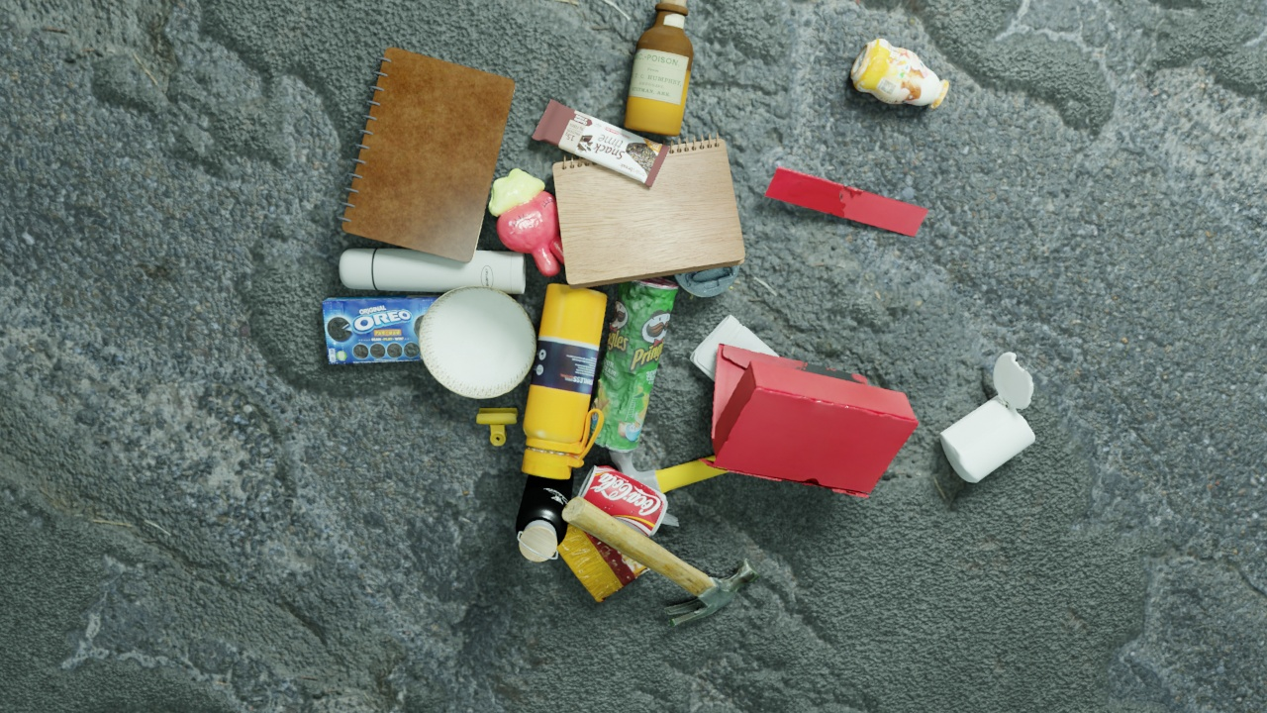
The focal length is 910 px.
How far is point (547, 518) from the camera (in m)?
1.07
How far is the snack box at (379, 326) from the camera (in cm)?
115.1
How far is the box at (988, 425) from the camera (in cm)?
114.7
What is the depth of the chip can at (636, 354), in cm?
114.3
